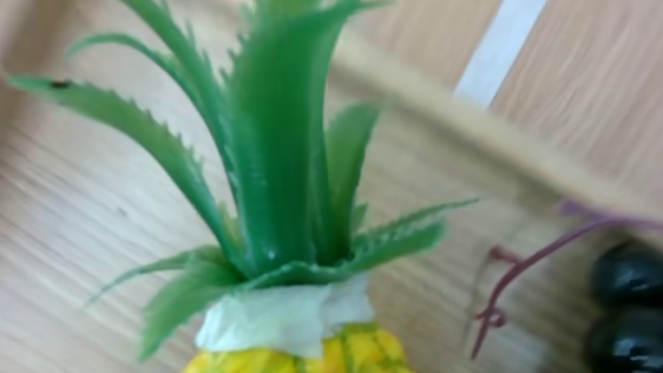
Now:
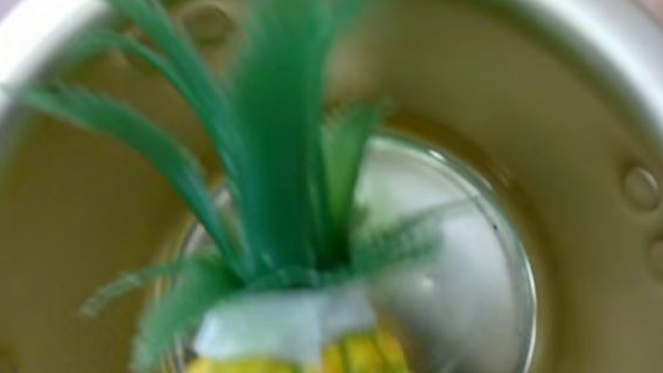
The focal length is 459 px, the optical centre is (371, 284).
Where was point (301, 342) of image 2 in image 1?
moved
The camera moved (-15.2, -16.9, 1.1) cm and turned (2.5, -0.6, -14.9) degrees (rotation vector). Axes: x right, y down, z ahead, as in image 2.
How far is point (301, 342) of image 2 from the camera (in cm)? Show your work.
In image 1: it moved, so can't triangulate
Estimated depth ≈ 8.6 cm
